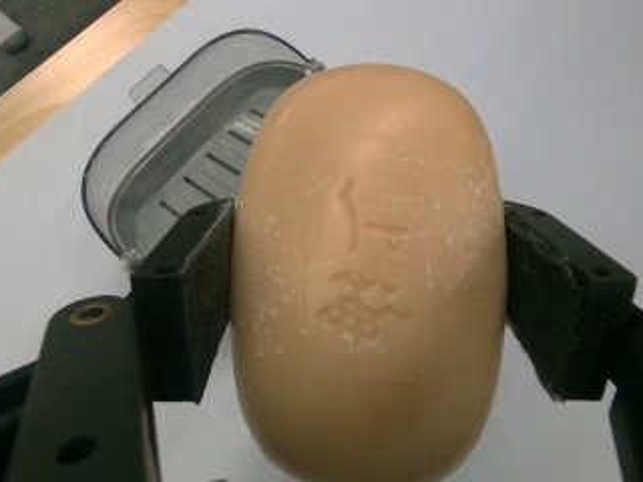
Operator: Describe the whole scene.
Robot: Two black gripper jaws hold a tan, rounded bar of soap with characters carved into its face. Behind it, a grey plastic soap dish with slots and a clear lid rests on a white surface. A strip of light wood and a dark floor show in the top left corner.
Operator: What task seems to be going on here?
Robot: Gripping a bar of soap
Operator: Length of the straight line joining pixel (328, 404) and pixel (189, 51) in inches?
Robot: Approximately 10.3 in
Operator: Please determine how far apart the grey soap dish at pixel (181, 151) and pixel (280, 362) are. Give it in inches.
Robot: Approximately 6.5 in
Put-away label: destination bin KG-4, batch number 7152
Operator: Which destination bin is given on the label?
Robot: KG-4
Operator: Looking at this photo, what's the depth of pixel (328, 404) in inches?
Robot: Approximately 3.1 in
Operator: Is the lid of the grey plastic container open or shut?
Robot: Open
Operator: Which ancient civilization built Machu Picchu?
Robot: The Inca
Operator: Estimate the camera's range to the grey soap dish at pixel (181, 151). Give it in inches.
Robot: Approximately 8.6 in
